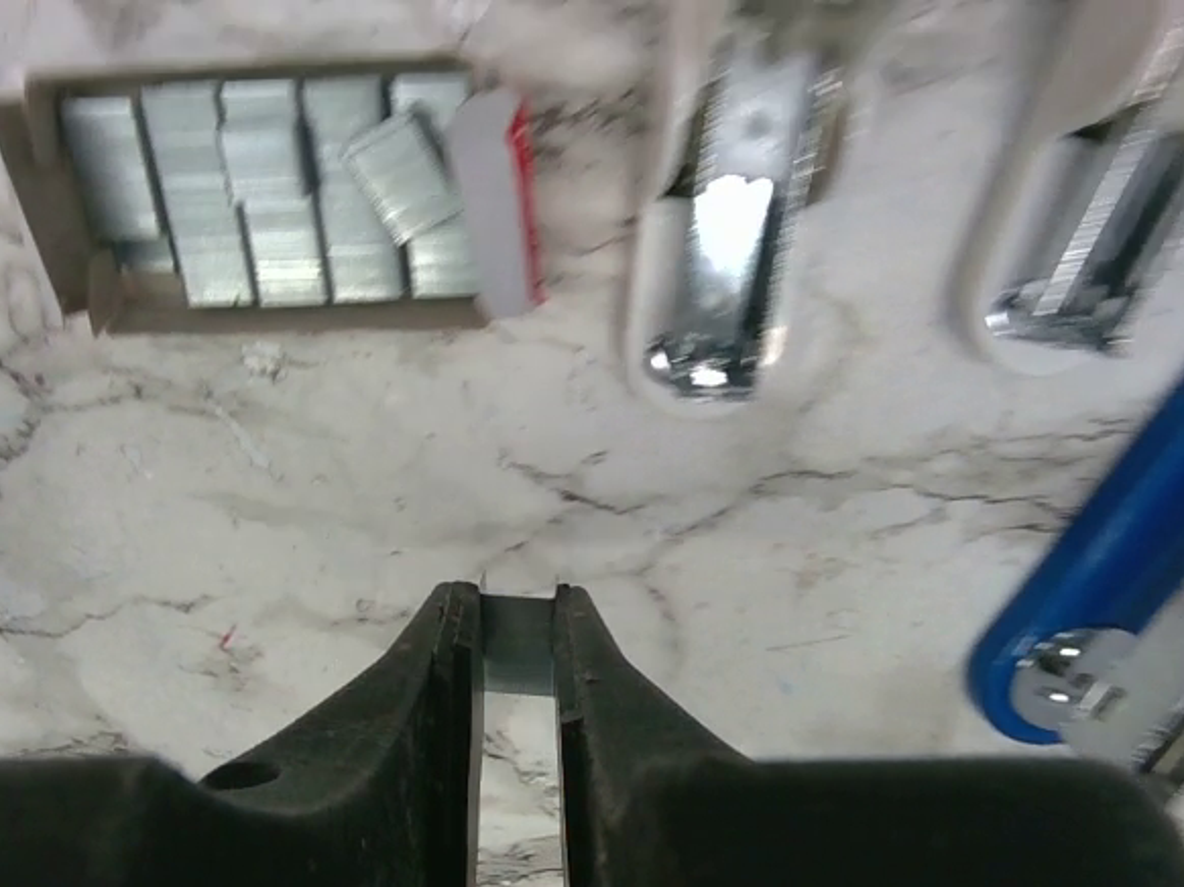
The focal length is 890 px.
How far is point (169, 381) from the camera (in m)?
0.166
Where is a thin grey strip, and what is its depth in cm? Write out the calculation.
Location: (517, 647)
Edge pixels: (515, 694), (517, 597)
Span in the image = sqrt((517 - 515)**2 + (694 - 597)**2) = 97 px
True span ~ 1.7 cm
Depth = focal length * true span / span in the image = 890 * 1.7 / 97 = 15.6 cm
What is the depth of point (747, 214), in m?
0.132
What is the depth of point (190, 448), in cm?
17.2
